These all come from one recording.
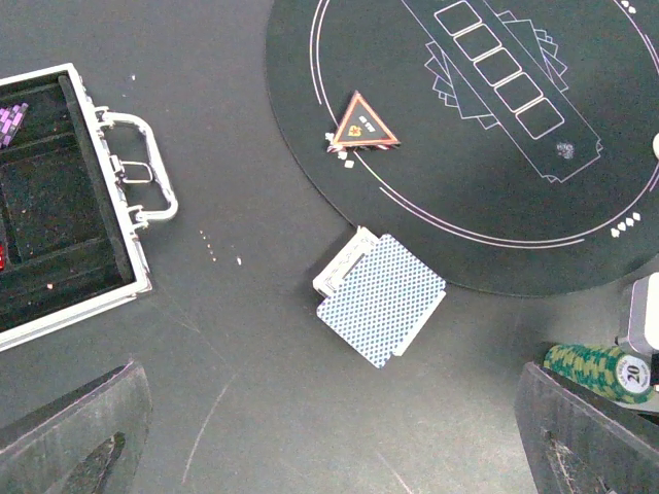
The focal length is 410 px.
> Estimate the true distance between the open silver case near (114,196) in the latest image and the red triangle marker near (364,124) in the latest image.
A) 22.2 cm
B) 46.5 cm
A)
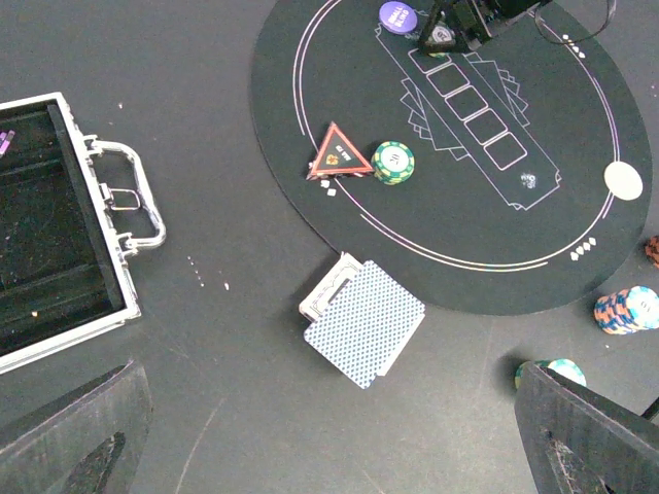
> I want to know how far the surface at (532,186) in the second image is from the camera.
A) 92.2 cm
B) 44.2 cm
B)
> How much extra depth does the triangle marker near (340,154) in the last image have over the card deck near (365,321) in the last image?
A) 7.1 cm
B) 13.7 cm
A)
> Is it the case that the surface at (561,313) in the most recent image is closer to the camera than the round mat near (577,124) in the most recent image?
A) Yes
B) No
A)
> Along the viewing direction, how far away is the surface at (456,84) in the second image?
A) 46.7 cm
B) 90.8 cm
A)
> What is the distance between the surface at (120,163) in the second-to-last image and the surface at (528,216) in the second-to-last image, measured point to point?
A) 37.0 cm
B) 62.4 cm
A)
